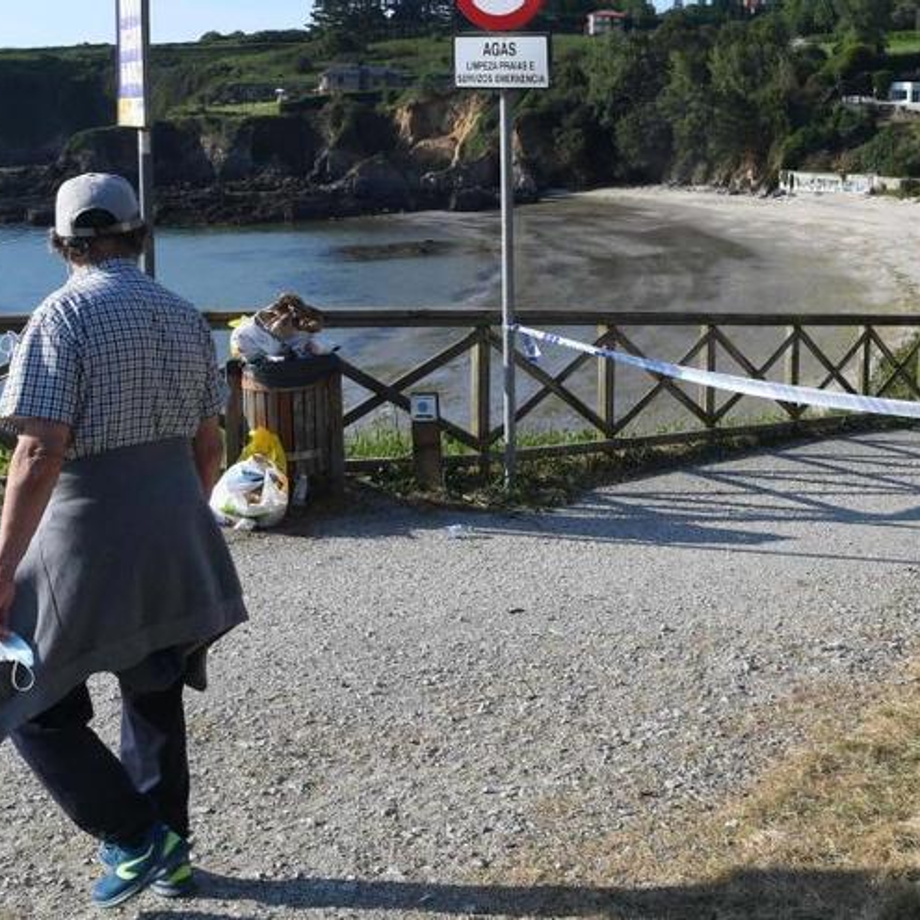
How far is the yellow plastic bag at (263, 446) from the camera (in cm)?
784.4
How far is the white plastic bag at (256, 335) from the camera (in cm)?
792.2
